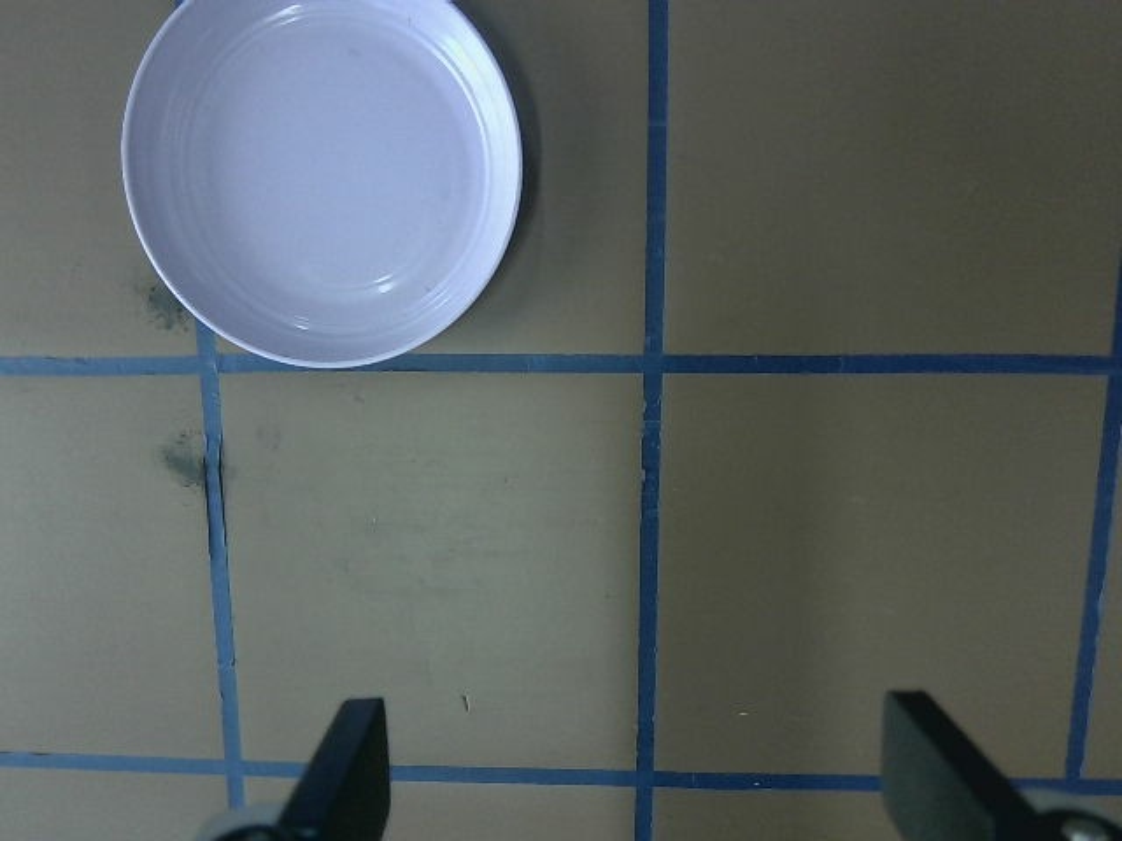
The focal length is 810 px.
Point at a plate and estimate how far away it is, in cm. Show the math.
Location: (321, 153)
Edge pixels: (125, 183), (519, 183)
Span in the image = 519 − 125 = 394 px
Physical span ≈ 19.6 cm
Depth = focal length × physical span ÷ span in the image = 810 × 19.6 ÷ 394 = 40.3 cm
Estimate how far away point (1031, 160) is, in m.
0.403
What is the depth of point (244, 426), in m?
0.443
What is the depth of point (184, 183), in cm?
41.5
